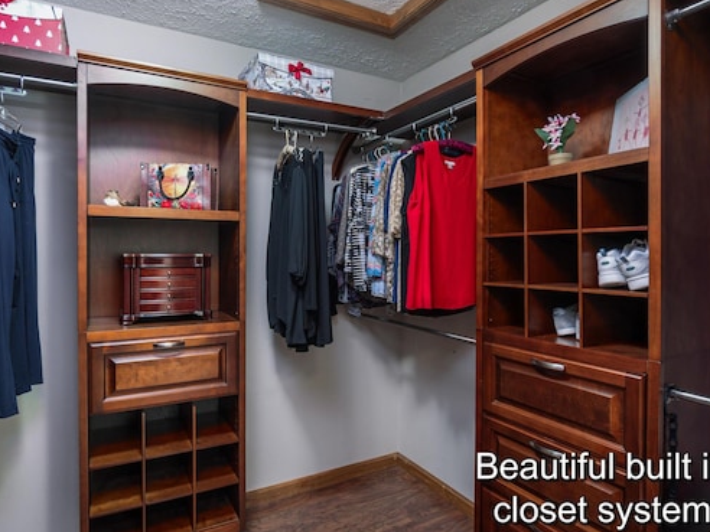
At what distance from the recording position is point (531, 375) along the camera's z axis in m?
1.45

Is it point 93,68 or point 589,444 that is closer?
point 589,444

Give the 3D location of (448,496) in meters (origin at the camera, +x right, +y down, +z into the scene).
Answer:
(0.49, 1.24, 2.35)

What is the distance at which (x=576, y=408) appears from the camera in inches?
51.8

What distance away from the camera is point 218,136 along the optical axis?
209cm

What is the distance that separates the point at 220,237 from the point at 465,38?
1.56m

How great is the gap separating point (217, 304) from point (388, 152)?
122 cm

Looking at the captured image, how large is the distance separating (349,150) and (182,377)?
154 centimetres

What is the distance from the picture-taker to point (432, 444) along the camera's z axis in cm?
249

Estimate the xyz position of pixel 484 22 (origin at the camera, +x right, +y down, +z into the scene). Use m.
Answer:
(0.59, -1.13, 2.03)

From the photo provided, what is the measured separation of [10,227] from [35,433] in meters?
0.94

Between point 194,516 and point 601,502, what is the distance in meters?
1.47

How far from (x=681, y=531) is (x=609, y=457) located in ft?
0.94

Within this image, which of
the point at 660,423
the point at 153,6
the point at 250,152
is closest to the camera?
the point at 660,423

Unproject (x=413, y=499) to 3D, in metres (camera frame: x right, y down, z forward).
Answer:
(0.31, 1.26, 2.36)

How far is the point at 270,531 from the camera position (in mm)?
2062

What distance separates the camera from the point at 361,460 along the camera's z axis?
8.63 ft

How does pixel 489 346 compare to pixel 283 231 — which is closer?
pixel 489 346

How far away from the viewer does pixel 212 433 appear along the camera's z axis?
6.04 feet

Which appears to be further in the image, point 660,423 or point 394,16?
point 394,16

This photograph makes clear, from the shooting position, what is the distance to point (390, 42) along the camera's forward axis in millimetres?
2228

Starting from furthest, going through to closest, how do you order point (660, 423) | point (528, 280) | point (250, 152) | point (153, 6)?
1. point (250, 152)
2. point (153, 6)
3. point (528, 280)
4. point (660, 423)

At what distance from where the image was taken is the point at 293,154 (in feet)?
6.57
